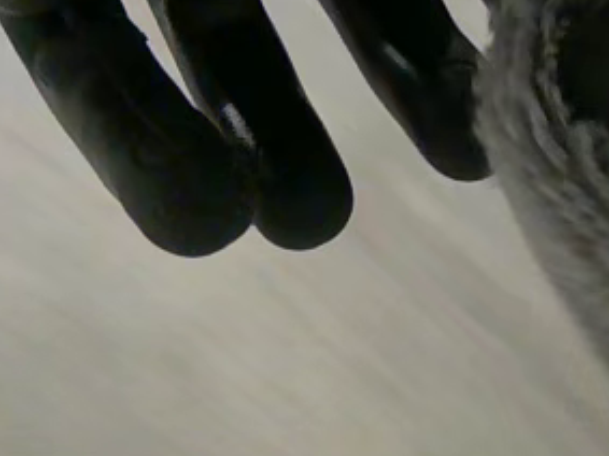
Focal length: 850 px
Who's farther from the camera here, point (16, 192) or point (323, 366)? Answer in a sentence. Of point (16, 192) and point (323, 366), the one with the larger depth is point (16, 192).
Estimate the distance between the camera and point (347, 272). Report lengths in centimetres. Answer in a sentence. Relative to the camera, point (347, 272) sits at a depth of 58.5 cm.
Quick one: depth of point (151, 278) in centimetres? Answer in a sentence. Point (151, 278) sits 60.8 cm from the camera.
How far is point (504, 317) from where the picture was taken in centimetres? Answer in a sentence. In this image, the depth of point (504, 317) is roughly 55.4 cm.
What's the camera's distance to point (61, 424) in centimetres? Answer in a sentence. The distance between the lens and point (61, 424) is 58.0 cm.
